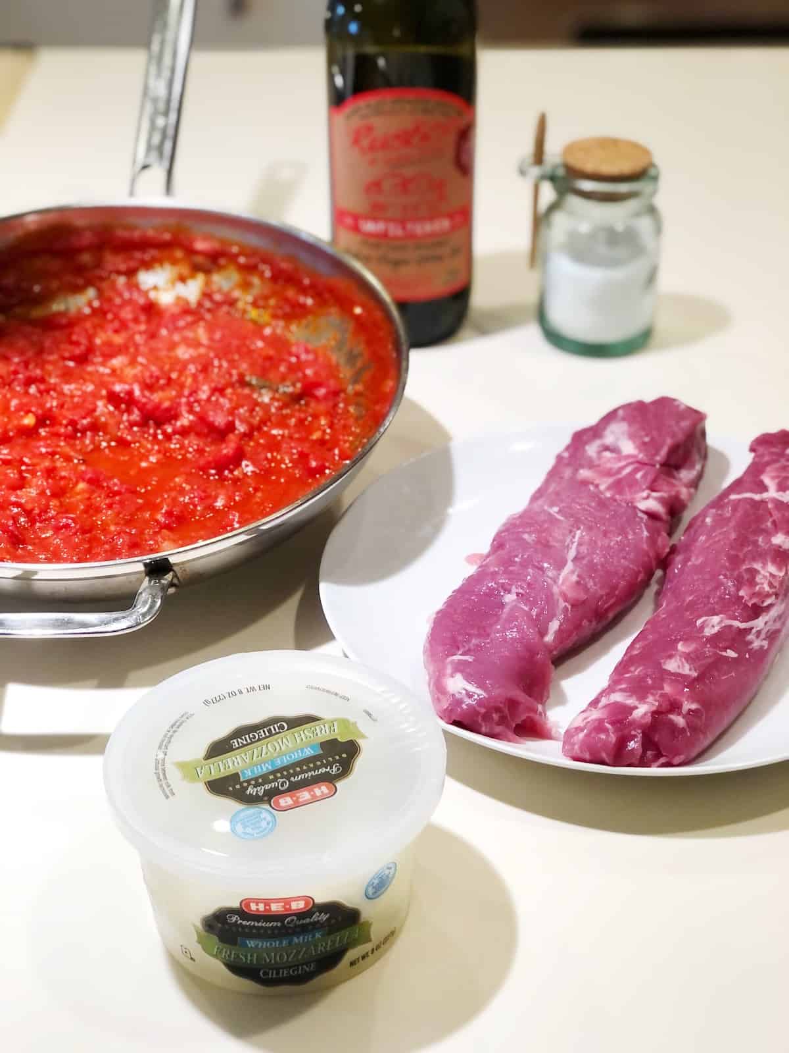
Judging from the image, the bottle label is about 0.106 m long.
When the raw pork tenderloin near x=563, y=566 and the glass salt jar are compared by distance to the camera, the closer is the raw pork tenderloin.
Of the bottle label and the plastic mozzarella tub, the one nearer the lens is the plastic mozzarella tub.
